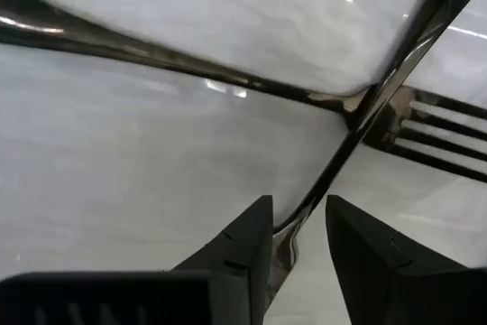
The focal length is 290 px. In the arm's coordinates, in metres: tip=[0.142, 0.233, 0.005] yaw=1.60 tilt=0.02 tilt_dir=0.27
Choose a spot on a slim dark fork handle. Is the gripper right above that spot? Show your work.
Slim dark fork handle: at (301, 212)
Going straight down, the gripper lands at: (307, 201)
Gap right in the image ~ -0.001 m
Gap up in the image ~ -0.005 m
Image right, in the arm's axes = (cos(yaw), sin(yaw)) = (cos(1.60), sin(1.60)) = (-0.029, 1.000)
Image up, in the arm's axes = (-sin(yaw), cos(yaw)) = (-1.000, -0.029)
Move = gap right * image right + gap up * image up = -0.001 * (-0.029, 1.000) + (-0.005) * (-1.000, -0.029) = (0.005, -0.001) m
Goal = tip + move = (0.142, 0.233) + (0.005, -0.001) = (0.147, 0.232) m
Distance to move = sqrt(0.005**2 + (-0.001)**2) = 0.005 m
Lined up (within 0.02 m)? 0.005 < 0.02, so yes
